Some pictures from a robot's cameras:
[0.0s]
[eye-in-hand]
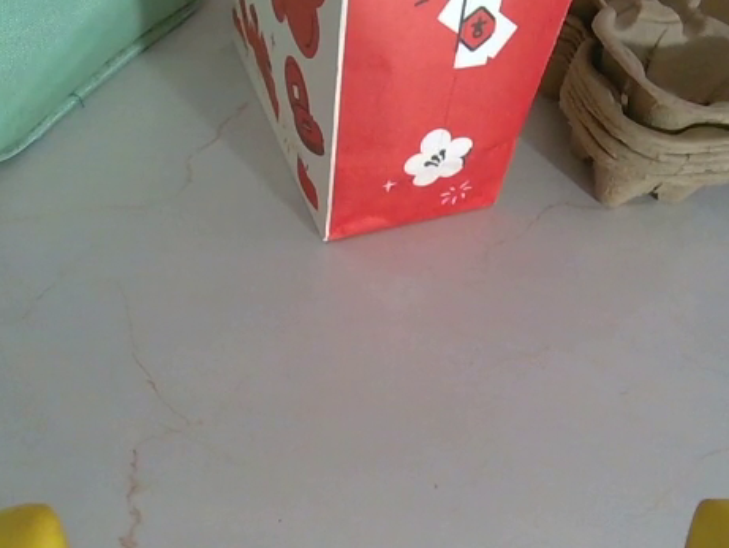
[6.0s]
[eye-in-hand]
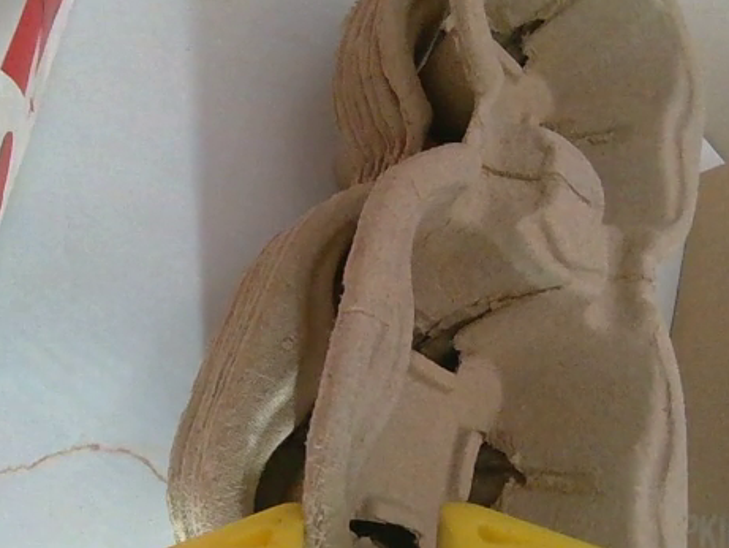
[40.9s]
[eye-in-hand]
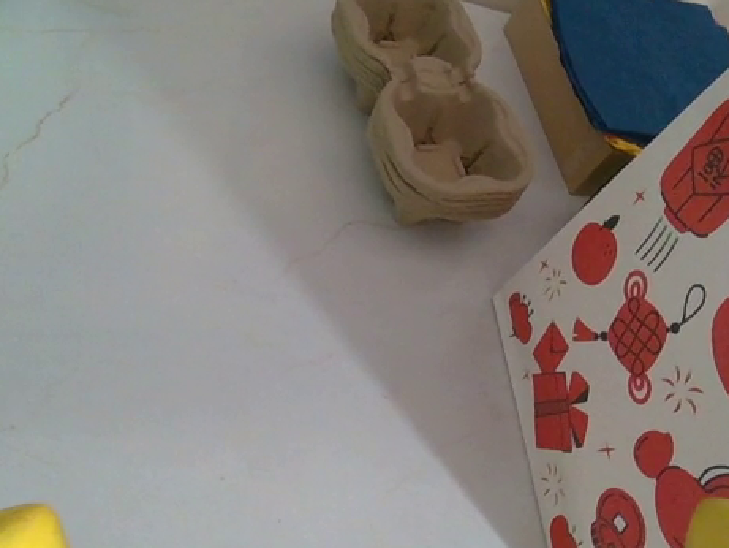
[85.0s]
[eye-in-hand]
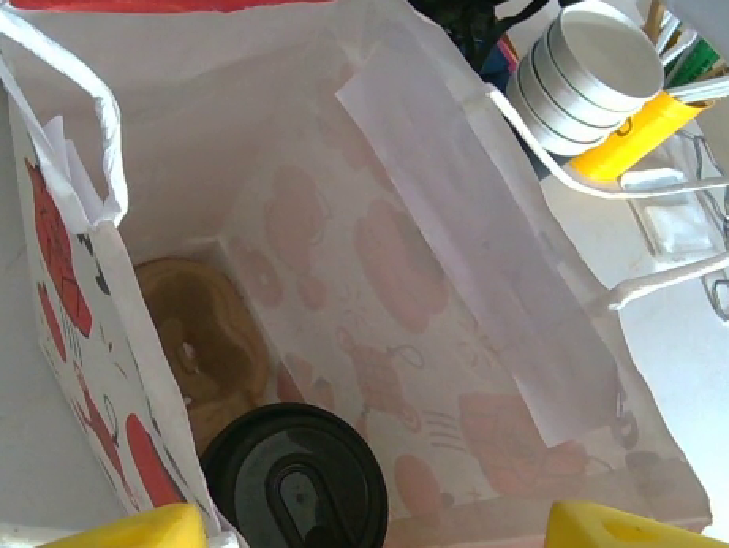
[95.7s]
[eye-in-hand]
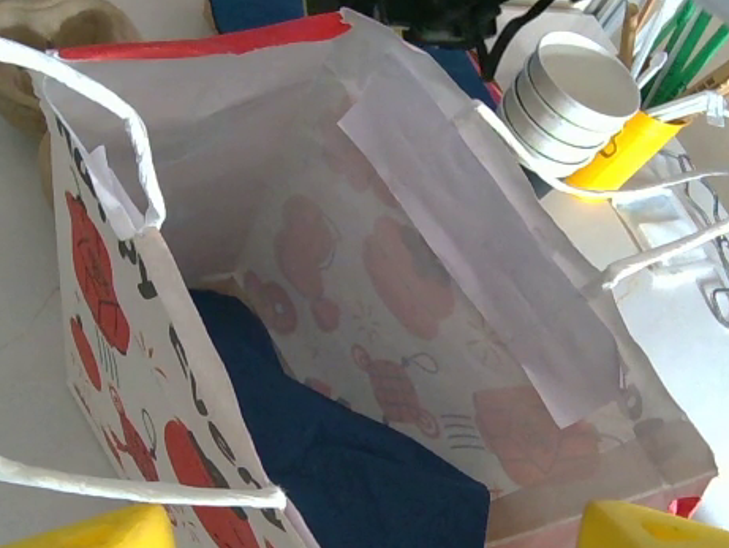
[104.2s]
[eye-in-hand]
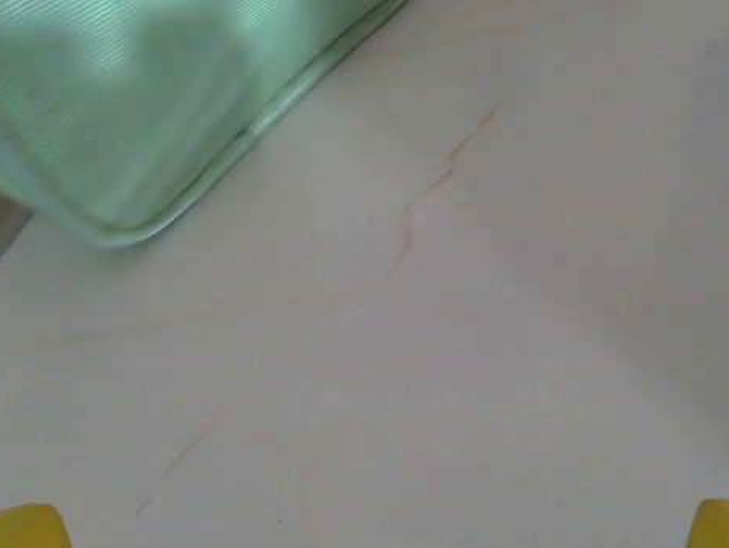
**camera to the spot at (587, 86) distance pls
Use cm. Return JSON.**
{"answer_cm": 26.5}

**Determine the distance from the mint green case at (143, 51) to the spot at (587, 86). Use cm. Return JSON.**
{"answer_cm": 17.7}

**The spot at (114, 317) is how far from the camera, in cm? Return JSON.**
{"answer_cm": 23.4}

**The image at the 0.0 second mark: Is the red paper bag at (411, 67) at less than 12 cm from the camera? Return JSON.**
{"answer": false}

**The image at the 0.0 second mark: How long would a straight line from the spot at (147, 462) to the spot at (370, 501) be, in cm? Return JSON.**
{"answer_cm": 9.8}

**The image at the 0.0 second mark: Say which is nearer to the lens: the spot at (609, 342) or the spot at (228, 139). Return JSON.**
{"answer": "spot at (609, 342)"}

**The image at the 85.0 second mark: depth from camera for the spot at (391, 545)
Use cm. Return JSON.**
{"answer_cm": 32.1}

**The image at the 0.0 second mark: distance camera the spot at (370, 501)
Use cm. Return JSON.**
{"answer_cm": 26.3}

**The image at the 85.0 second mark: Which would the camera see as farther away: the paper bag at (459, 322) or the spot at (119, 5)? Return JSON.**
{"answer": "paper bag at (459, 322)"}

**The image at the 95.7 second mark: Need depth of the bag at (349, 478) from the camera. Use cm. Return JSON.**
{"answer_cm": 25.1}

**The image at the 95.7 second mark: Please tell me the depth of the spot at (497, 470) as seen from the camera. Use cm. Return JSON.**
{"answer_cm": 27.2}

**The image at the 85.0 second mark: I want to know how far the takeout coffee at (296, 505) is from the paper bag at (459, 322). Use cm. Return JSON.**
{"answer_cm": 11.0}

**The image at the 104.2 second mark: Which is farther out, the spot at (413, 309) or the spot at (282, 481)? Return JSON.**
{"answer": "spot at (413, 309)"}

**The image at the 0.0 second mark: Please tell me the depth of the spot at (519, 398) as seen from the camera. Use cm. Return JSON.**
{"answer_cm": 30.1}

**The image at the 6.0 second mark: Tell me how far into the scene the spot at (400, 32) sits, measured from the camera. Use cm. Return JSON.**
{"answer_cm": 15.1}

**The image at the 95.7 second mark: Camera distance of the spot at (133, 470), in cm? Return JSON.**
{"answer_cm": 28.6}

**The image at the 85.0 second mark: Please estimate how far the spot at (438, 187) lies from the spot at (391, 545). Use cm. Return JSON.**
{"answer_cm": 20.0}

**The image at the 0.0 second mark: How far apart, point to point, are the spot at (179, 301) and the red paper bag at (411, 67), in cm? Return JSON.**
{"answer_cm": 16.1}

